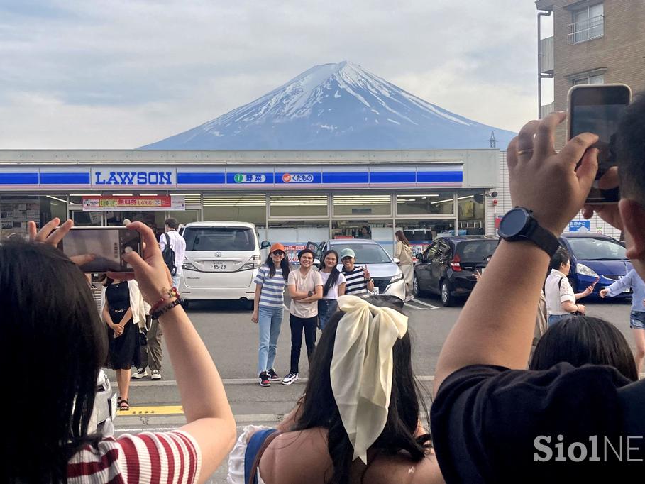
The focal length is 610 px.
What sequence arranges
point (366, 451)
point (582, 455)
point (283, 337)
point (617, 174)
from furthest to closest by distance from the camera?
point (283, 337)
point (366, 451)
point (617, 174)
point (582, 455)

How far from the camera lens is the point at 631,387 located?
89cm

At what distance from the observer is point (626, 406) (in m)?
0.88

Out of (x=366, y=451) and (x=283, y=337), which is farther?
(x=283, y=337)

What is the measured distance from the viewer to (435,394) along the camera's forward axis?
1.12 meters

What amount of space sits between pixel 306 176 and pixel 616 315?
11.9 m

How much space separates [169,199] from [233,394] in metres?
14.9

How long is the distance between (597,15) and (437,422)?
27593 millimetres

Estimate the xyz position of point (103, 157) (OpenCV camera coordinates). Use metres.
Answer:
(-7.46, -2.87, 20.94)

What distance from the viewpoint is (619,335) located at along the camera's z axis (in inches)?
107

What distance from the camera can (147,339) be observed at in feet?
26.6

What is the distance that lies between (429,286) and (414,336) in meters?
13.4

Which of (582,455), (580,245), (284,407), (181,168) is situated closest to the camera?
(582,455)

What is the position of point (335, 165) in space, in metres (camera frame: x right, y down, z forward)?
(0.45, -2.70, 21.42)

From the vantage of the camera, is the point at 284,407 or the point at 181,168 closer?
the point at 284,407

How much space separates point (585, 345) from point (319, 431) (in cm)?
132

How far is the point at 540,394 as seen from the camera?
0.95 meters

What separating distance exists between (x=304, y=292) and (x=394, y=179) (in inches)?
553

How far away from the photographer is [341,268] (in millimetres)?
8919

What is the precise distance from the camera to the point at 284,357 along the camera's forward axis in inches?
372

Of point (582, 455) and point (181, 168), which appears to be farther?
point (181, 168)

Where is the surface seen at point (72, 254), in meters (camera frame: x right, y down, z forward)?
(-0.84, 0.04, 2.06)

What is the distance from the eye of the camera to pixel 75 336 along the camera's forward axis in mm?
1342
